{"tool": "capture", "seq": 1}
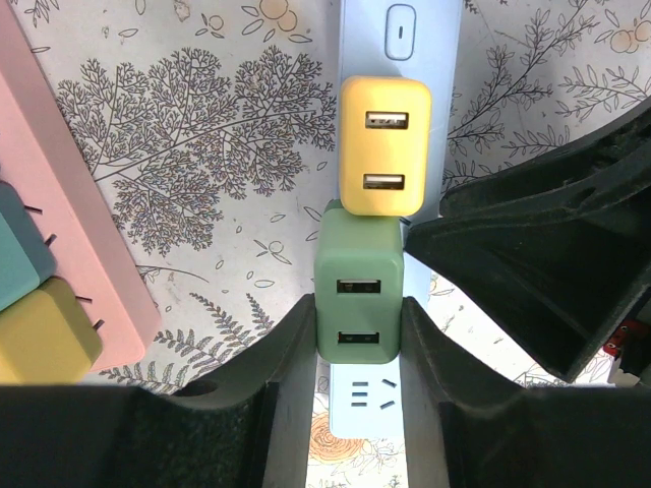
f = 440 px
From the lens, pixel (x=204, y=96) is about 19.3 cm away.
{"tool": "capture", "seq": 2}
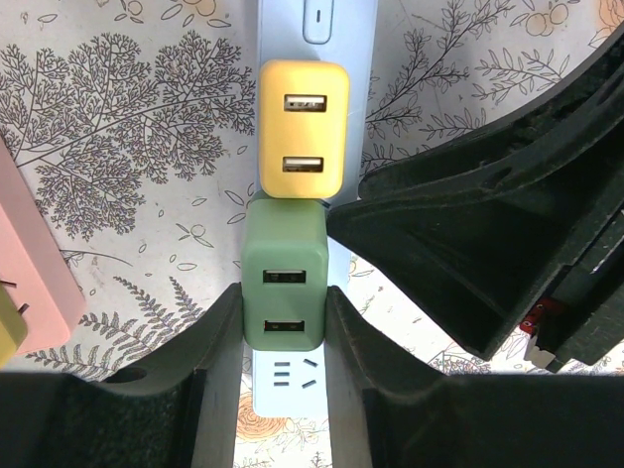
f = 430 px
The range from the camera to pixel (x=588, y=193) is 10.7 cm.
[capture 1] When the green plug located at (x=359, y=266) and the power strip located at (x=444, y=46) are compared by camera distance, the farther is the power strip.
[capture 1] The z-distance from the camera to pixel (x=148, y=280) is 22.5 cm.
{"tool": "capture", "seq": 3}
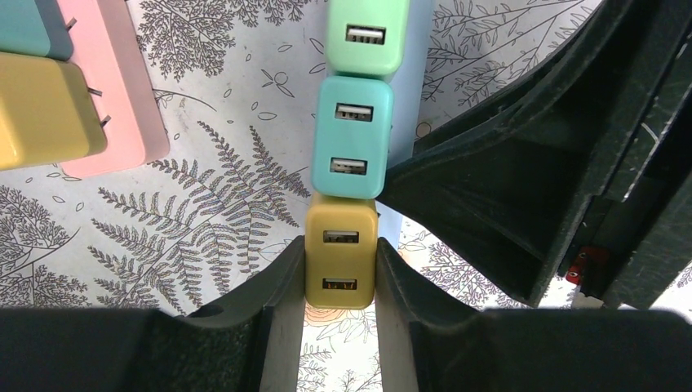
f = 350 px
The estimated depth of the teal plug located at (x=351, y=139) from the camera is 11.7 cm.
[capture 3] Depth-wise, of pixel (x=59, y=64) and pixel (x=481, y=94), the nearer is pixel (x=59, y=64).
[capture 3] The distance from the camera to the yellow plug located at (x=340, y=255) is 12.7 cm.
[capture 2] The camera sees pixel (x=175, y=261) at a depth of 21.4 cm.
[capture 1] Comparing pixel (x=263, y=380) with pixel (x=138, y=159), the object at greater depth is pixel (x=138, y=159).
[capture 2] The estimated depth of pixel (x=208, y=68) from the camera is 18.3 cm.
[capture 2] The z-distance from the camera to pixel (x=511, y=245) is 13.4 cm.
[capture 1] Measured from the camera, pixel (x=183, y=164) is 20.4 cm away.
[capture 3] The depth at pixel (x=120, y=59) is 15.9 cm.
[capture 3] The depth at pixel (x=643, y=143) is 7.2 cm.
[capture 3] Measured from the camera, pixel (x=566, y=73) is 7.7 cm away.
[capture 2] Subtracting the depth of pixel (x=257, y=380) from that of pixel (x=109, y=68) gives -3.6 cm.
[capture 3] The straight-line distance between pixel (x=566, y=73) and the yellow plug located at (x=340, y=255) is 8.6 cm.
